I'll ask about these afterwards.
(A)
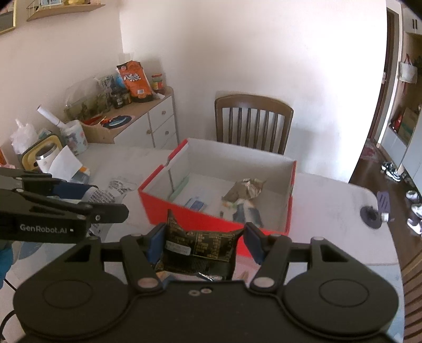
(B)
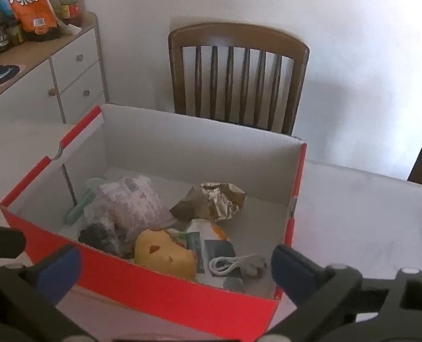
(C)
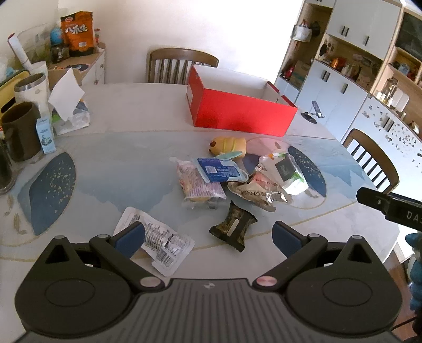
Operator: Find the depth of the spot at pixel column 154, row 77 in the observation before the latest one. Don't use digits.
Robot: One hundred twenty-one centimetres
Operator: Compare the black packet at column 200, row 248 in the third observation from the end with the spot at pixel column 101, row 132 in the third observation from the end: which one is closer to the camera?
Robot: The black packet at column 200, row 248 in the third observation from the end
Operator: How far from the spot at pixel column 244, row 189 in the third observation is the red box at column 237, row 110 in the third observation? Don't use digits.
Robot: Twenty-four centimetres
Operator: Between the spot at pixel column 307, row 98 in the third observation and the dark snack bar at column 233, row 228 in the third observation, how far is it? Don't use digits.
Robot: Two hundred ninety-one centimetres
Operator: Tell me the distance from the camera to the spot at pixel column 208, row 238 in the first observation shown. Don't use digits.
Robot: Twelve centimetres
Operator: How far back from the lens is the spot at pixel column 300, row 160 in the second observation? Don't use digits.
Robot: Thirty-seven centimetres
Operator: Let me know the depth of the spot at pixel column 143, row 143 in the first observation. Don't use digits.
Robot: Ninety-nine centimetres
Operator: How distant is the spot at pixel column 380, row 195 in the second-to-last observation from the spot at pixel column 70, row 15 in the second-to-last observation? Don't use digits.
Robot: One hundred eight centimetres
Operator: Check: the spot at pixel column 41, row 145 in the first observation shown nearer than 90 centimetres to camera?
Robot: Yes
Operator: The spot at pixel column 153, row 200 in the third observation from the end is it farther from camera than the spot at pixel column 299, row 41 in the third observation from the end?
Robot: No
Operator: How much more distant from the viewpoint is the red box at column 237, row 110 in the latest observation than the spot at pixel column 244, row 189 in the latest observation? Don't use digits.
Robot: Fifteen centimetres
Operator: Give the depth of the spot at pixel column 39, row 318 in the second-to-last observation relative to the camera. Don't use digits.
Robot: Six centimetres
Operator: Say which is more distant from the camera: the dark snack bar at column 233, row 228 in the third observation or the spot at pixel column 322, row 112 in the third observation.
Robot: The spot at pixel column 322, row 112 in the third observation
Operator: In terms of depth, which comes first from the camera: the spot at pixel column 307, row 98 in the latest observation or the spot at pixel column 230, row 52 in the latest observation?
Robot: The spot at pixel column 230, row 52 in the latest observation
